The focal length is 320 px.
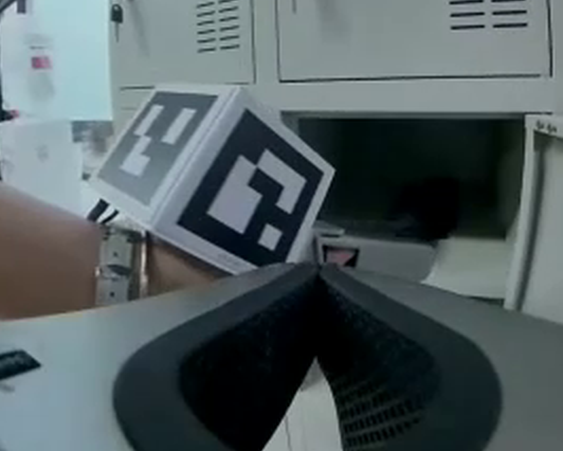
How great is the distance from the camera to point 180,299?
97 mm

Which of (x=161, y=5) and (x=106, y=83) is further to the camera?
(x=106, y=83)

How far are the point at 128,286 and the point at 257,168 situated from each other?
3.29 inches

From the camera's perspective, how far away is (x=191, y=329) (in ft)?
0.27

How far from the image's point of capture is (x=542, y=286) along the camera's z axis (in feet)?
0.81

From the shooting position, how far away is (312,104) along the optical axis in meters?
0.30

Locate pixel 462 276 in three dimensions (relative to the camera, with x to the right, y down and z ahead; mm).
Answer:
(216, 74, 377)

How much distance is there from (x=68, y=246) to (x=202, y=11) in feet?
1.01

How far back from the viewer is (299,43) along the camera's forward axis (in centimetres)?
27.7

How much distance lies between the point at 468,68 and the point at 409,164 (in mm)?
455

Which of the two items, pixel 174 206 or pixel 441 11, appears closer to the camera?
pixel 174 206

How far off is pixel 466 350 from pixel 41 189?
1.64m

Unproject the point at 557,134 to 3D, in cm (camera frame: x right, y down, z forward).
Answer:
(19.8, -4.9, 17.8)

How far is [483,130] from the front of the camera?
21.61 inches

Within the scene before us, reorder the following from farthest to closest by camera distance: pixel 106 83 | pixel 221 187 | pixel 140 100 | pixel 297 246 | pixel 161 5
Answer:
pixel 106 83 > pixel 140 100 > pixel 161 5 > pixel 297 246 > pixel 221 187

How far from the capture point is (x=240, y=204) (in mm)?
125

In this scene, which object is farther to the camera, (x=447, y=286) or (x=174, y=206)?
(x=447, y=286)

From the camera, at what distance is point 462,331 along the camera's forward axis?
0.07m

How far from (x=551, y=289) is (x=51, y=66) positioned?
1713 millimetres

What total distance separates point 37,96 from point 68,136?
0.23 meters

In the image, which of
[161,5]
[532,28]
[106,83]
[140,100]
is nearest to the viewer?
[532,28]

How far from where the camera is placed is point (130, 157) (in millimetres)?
132

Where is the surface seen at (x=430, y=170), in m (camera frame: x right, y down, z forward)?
(0.316, -0.102, 0.638)
